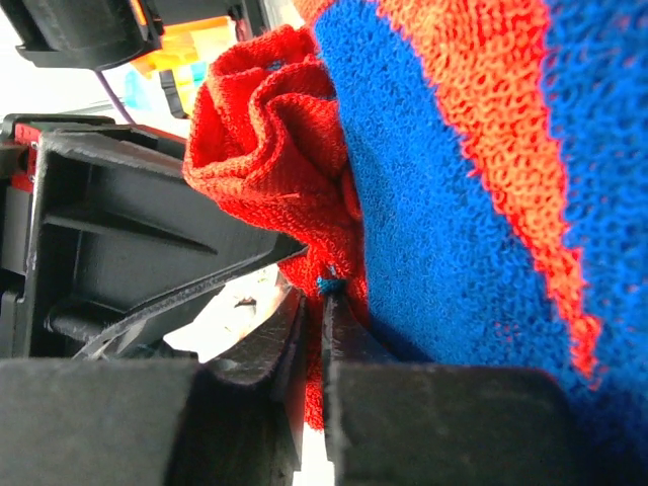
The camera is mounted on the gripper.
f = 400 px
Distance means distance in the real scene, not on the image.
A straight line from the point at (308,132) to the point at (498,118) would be 5.2 centimeters long.
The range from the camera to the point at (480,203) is 7.1 centimeters.
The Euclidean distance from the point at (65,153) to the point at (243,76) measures 5.4 centimeters.
